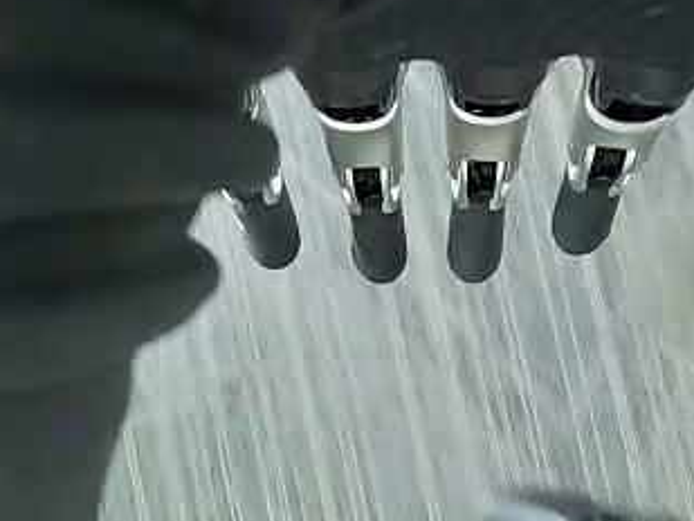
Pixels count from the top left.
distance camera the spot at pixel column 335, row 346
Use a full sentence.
The spot at pixel column 335, row 346 is at a depth of 726 millimeters.
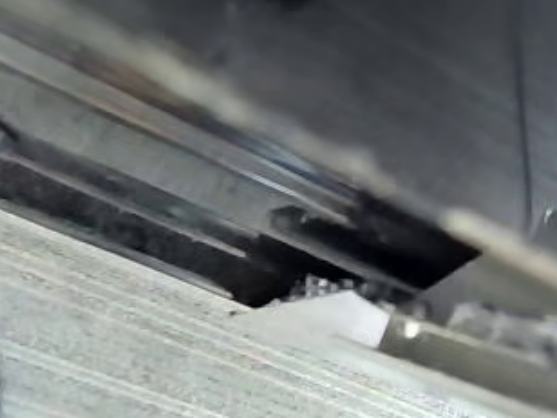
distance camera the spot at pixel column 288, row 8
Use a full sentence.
The spot at pixel column 288, row 8 is at a depth of 74 millimeters.
